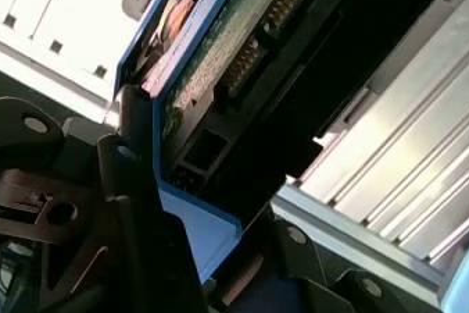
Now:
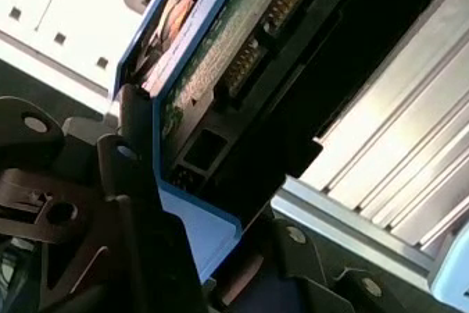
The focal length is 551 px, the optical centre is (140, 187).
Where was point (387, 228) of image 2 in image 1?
[395, 242]
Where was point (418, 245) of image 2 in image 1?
[427, 259]
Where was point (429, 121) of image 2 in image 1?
[439, 133]
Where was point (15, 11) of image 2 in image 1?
[10, 18]
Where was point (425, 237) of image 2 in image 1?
[434, 250]
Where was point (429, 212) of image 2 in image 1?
[438, 225]
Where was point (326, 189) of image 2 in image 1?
[332, 202]
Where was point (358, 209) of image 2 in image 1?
[365, 222]
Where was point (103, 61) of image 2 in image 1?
[101, 70]
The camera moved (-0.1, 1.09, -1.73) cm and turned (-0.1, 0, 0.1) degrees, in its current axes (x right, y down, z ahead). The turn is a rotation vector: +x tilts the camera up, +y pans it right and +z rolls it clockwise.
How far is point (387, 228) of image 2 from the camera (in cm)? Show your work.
Same point in image 1: (395, 242)
Lens distortion: small
Without the rotation = (395, 242) rotated by (0.1, 0, -0.1) degrees = (395, 241)
Shift in y = 241 − 228 = 13 px
Pixels from centre = 241 − 187 = 54 px
Depth = (focal length × move down − pixels from centre × move ahead) / shift = (551 × 1.09 − 54 × (-1.73)) / 13 = (600.59 − (-93.42)) / 13 = 694.01 / 13 = 53.4 cm
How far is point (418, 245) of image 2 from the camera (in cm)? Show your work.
Same point in image 1: (427, 259)
Lens distortion: small
Without the rotation = (427, 259) rotated by (0.1, 0, -0.1) degrees = (427, 258)
Shift in y = 258 − 245 = 13 px
Pixels from centre = 258 − 187 = 71 px
Depth = (focal length × move down − pixels from centre × move ahead) / shift = (551 × 1.09 − 71 × (-1.73)) / 13 = (600.59 − (-122.83)) / 13 = 723.42 / 13 = 55.6 cm
